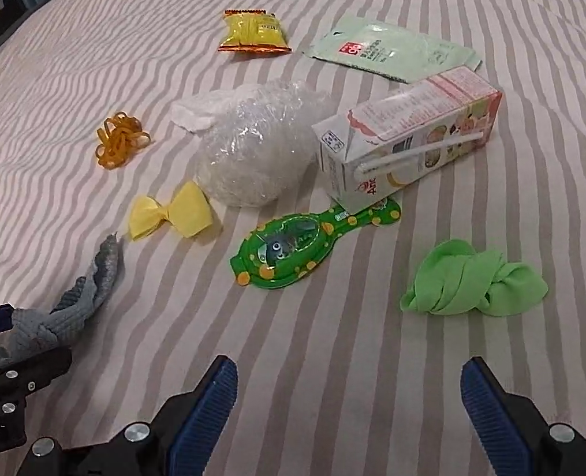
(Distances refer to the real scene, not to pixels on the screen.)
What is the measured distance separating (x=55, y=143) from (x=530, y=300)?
0.452 metres

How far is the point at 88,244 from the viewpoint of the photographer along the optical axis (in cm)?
23.3

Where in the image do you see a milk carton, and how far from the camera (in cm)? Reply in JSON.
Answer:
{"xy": [407, 142], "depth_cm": 18.0}

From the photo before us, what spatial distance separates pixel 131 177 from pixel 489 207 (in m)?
0.258

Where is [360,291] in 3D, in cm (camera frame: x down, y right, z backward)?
(2.9, 3.6, -18.6)

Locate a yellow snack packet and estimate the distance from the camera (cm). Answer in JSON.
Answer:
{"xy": [254, 33], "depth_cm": 29.4}

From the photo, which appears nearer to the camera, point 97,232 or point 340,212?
point 340,212

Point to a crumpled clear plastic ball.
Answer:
[257,153]

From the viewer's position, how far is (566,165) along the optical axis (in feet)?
0.636

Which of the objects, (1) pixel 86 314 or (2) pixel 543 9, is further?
(2) pixel 543 9

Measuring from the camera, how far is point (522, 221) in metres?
0.183

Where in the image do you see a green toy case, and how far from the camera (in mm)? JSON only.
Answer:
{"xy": [303, 246], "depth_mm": 201}

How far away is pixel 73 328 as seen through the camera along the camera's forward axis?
0.596ft

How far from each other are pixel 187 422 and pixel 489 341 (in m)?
0.145

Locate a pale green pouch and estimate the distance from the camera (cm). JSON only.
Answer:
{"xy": [396, 49], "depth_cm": 27.4}

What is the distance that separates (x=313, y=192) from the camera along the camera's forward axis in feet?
0.737

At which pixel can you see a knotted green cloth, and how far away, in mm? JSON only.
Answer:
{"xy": [471, 280], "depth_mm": 156}

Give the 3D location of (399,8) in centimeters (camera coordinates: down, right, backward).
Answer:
(-26.4, 10.7, -32.9)

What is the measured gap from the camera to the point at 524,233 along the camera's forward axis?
180mm

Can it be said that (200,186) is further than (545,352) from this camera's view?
Yes

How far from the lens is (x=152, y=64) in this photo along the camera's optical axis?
349mm

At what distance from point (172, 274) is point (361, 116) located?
0.470ft

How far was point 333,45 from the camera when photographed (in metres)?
0.294
